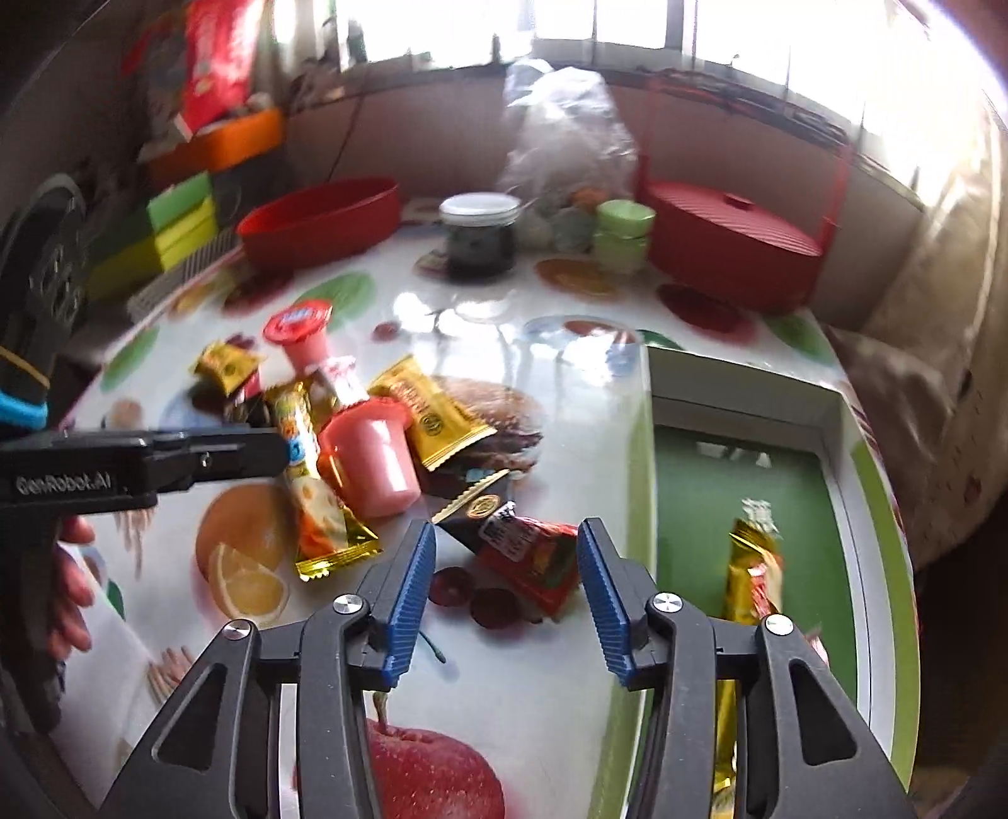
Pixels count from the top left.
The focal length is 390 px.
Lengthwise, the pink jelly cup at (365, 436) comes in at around 5.1 cm.
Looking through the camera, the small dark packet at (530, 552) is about 14.1 cm away.
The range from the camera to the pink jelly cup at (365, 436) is 15.9 cm.
